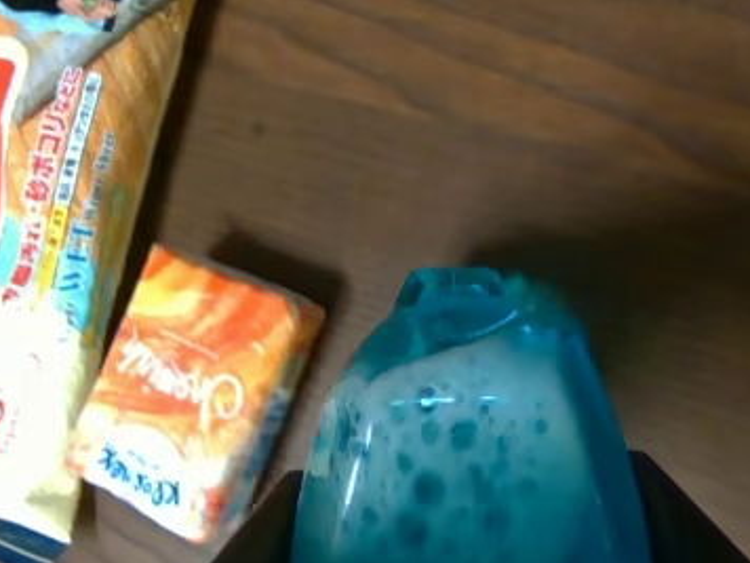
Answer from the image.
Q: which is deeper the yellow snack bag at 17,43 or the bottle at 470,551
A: The yellow snack bag
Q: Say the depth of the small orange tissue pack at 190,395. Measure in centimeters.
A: 19.1 centimeters
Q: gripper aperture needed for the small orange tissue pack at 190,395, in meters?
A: 0.054 meters
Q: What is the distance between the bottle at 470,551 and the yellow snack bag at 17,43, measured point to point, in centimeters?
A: 22.3 centimeters
